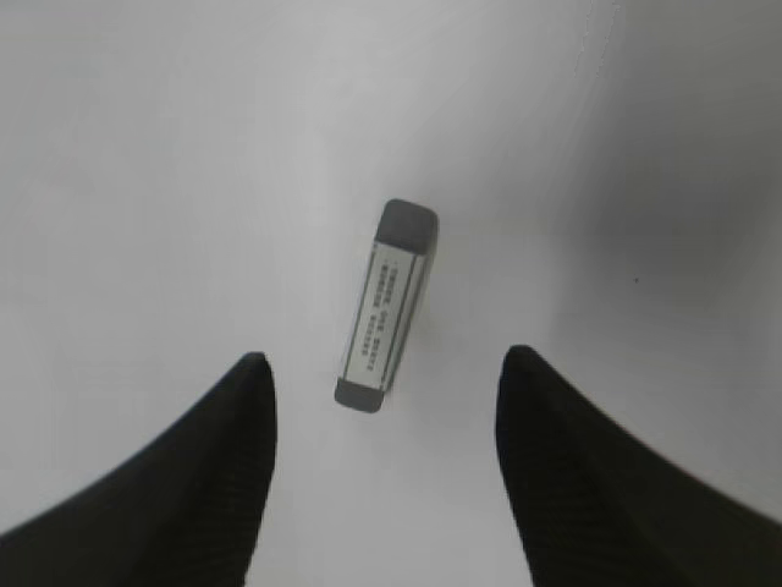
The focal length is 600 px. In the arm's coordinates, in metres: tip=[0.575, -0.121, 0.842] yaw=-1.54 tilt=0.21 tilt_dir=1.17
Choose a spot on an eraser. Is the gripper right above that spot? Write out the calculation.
Eraser: pixel (408, 226)
Where the gripper would land: (421, 292)
Gap right in the picture ≈ -0.004 m
Gap up in the picture ≈ 0.019 m
Picture right, in the arm's axes = (cos(yaw), sin(yaw)) = (cos(-1.54), sin(-1.54)) = (0.031, -1.000)
Picture up, in the arm's axes = (-sin(yaw), cos(yaw)) = (1.000, 0.031)
Move = gap right × picture right + gap up × picture up = -0.004 × (0.031, -1.000) + 0.019 × (1.000, 0.031) = (0.019, 0.005) m
Target = tip + move = (0.575, -0.121) + (0.019, 0.005) = (0.594, -0.116) m
Length of the move = √(0.019² + 0.005²) = 0.01965 m
Lined up (within 0.02 m)? 0.01965 < 0.02, so yes
